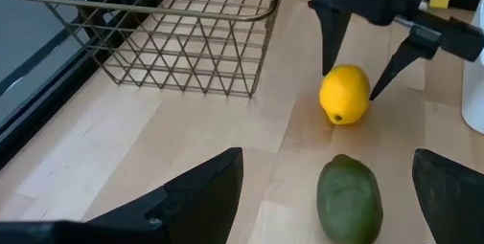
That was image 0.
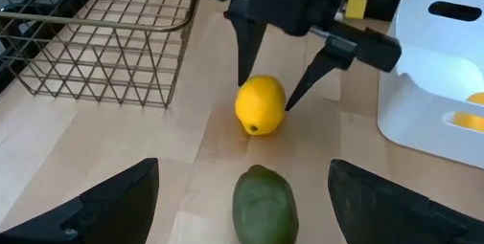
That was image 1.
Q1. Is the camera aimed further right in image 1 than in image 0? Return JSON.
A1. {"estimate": "yes"}

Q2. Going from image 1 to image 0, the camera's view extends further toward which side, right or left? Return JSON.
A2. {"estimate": "left"}

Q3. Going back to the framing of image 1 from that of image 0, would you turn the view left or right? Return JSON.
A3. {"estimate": "right"}

